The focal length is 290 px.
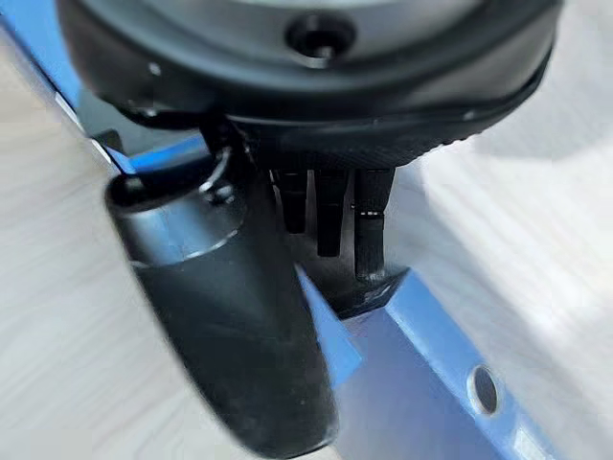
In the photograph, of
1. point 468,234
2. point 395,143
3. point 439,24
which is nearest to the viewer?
point 439,24

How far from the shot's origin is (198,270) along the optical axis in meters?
0.06

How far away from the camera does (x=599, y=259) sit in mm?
112

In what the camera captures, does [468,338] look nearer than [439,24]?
No

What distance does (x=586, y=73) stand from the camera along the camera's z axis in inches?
3.41

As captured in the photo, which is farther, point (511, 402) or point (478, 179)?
point (511, 402)

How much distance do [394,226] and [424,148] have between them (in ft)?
0.30

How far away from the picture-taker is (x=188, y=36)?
0.04m

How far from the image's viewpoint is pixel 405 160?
80 mm

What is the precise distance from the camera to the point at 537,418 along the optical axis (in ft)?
0.55

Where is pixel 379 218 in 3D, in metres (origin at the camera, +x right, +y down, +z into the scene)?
(0.035, -0.011, 0.137)

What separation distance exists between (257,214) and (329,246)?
0.10m

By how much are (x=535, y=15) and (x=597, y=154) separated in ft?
0.28

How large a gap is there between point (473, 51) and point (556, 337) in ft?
0.51

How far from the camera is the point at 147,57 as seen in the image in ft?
0.14

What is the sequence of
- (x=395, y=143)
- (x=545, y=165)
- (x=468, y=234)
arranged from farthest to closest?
(x=468, y=234) > (x=545, y=165) > (x=395, y=143)

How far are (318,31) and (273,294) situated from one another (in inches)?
2.05

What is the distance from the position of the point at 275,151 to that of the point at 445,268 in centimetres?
12.4

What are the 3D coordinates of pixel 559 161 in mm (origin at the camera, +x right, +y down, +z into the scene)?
(90, -28, 103)

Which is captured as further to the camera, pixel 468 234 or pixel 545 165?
pixel 468 234

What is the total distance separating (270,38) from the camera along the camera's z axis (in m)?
0.04

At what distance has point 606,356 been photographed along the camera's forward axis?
13.1cm

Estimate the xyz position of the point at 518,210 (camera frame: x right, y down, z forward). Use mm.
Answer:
(87, -13, 118)
